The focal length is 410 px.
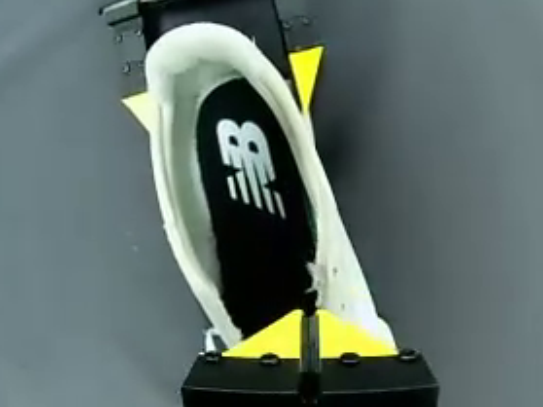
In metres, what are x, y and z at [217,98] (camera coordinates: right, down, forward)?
(-0.031, -0.058, 0.225)

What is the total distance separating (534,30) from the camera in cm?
25.6

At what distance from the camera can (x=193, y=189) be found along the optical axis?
0.221 meters

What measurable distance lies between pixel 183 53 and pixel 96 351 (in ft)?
0.721

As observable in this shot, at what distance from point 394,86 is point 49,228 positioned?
262 millimetres

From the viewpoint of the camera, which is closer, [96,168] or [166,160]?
[166,160]

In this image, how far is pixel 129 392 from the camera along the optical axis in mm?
264

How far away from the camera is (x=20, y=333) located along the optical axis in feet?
0.877

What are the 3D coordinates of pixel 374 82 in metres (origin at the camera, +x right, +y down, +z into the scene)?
(0.068, -0.080, 0.260)

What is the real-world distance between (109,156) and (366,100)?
178mm

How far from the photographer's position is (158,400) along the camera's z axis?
26.3 cm

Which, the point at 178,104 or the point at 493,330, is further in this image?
the point at 493,330

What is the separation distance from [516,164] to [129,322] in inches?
11.54

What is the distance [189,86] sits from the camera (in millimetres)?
198

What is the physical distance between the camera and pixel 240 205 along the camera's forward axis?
0.752ft

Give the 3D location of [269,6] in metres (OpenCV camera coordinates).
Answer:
(-0.003, -0.134, 0.260)

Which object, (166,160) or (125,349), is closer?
(166,160)

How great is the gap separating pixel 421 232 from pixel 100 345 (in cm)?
23.6

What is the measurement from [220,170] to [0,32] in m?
0.239

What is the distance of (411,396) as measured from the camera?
6.9 cm

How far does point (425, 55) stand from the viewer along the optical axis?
25.9 centimetres
